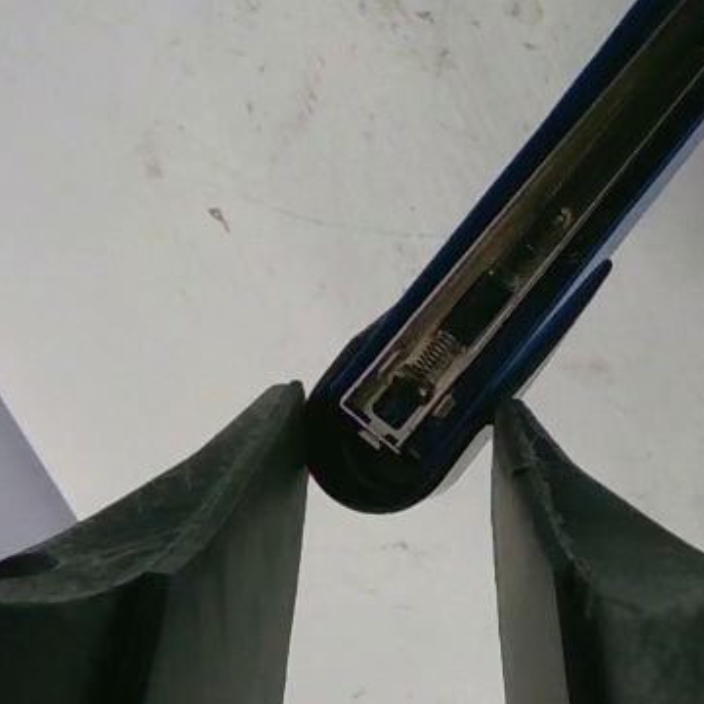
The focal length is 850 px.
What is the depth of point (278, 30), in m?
0.278
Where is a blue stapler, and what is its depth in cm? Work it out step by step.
Pixel: (450, 354)
Edges: (560, 101), (664, 184)
Span in the image = sqrt((664 - 560)^2 + (184 - 101)^2) = 133 px
True span: about 2.2 cm
Distance = focal length * true span / span in the image = 850 * 2.2 / 133 = 14.1 cm
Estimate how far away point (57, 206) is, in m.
0.399
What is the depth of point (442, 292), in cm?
13.8
